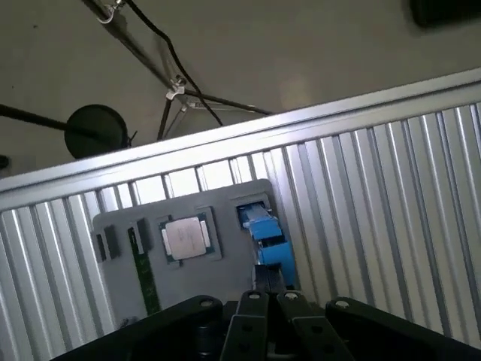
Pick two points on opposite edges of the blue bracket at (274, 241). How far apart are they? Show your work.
Actual size ≈ 2.0 cm
Edges: (258, 250), (285, 236)
Size in the image = sqrt((285 - 258)^2 + (250 - 236)^2) = 30 px
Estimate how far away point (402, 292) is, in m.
0.339
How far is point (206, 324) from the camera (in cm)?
10.6
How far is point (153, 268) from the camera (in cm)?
33.0
